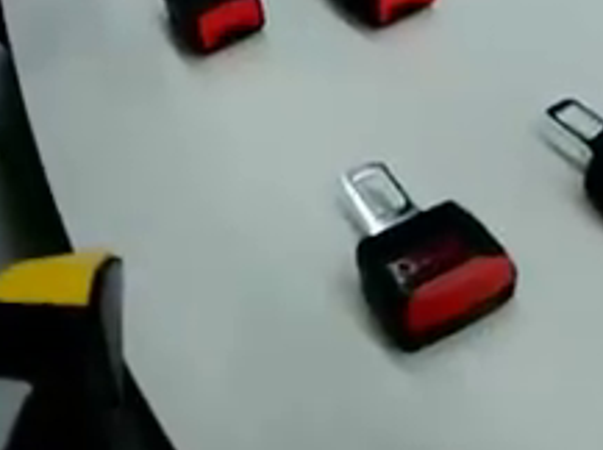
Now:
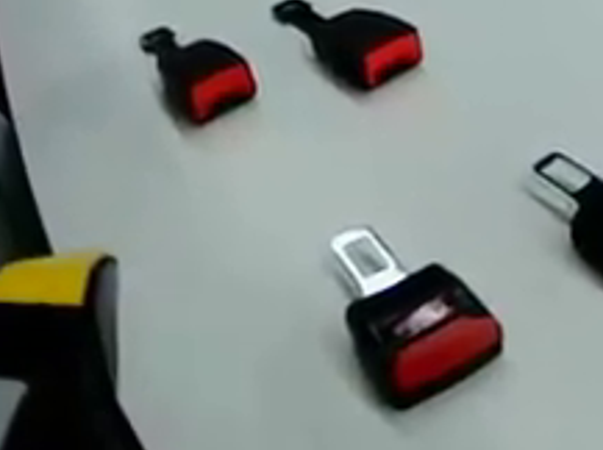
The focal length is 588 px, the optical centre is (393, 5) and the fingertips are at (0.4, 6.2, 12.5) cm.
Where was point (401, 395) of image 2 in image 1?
[410, 337]
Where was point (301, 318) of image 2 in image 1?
[309, 255]
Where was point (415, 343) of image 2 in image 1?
[427, 283]
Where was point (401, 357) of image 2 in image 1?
[412, 297]
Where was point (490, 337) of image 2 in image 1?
[504, 278]
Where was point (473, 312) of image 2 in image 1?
[489, 251]
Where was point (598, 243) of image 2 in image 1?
out of view
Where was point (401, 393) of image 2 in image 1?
[411, 334]
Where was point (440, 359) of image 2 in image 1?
[452, 300]
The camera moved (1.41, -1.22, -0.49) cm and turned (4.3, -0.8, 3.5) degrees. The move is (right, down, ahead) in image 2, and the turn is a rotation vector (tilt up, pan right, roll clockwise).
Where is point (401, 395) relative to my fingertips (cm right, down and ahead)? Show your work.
In image 1: (410, 337)
Lens distortion: too large to triangulate
Depth ~ 18.0 cm
Right of the camera ~ 0.3 cm
Down from the camera ~ 14.2 cm
From the fingertips = (right, down, depth) - fingertips = (0.3, 14.2, 18.0) - (0.4, 6.2, 12.5) = (-0.1, 8.0, 5.5) cm
Would closing now pinch that exact spot? no
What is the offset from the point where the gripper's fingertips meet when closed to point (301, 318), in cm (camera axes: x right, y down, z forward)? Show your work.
In image 1: (309, 255)
Lens distortion: too large to triangulate
Depth ~ 22.7 cm
Right of the camera ~ -4.0 cm
Down from the camera ~ 13.6 cm
From the fingertips = (right, down, depth) - fingertips = (-4.0, 13.6, 22.7) - (0.4, 6.2, 12.5) = (-4.4, 7.4, 10.2) cm
Would closing now pinch that exact spot? no
